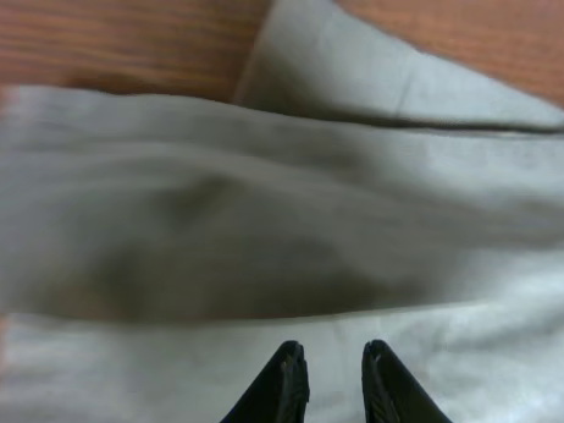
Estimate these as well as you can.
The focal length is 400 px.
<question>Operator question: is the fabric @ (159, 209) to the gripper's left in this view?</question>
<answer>Yes.</answer>
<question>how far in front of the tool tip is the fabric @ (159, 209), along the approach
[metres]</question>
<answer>0.055 m.</answer>
